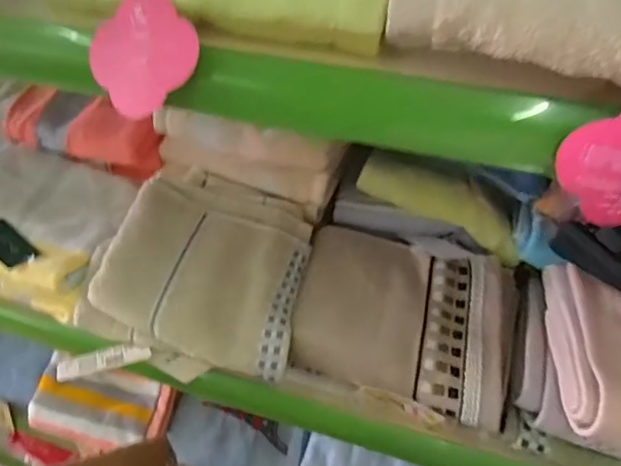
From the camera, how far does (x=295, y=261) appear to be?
1.638 feet

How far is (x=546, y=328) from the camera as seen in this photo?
1.549 feet

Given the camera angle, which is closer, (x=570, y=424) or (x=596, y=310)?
(x=570, y=424)

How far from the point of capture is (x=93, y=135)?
55.5 cm

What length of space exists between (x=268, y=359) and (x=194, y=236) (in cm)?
13.8

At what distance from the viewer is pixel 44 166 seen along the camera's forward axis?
567 mm

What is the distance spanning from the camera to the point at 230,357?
0.449 m

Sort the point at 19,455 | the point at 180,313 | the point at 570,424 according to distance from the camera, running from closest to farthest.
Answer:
1. the point at 570,424
2. the point at 180,313
3. the point at 19,455

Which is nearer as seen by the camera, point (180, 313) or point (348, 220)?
point (180, 313)

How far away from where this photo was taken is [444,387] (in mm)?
431

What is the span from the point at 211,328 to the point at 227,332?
14mm

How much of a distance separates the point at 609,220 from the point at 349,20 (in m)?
0.140

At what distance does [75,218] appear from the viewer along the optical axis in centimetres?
52.9

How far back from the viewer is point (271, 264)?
0.486m

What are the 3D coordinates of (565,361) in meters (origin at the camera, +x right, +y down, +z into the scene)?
(0.196, 0.100, 0.431)

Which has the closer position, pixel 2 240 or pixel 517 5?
pixel 517 5

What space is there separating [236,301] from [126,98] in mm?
257

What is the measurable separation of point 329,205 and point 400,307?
151 millimetres

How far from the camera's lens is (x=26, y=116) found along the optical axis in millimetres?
577

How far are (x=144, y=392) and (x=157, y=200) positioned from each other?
0.345 m

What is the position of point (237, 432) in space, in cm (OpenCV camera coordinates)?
(-10.0, 27.2, 70.8)

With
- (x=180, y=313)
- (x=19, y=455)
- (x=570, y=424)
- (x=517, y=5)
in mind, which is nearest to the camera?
(x=517, y=5)

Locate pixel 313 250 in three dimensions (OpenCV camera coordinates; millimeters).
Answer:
(2, 17, 524)
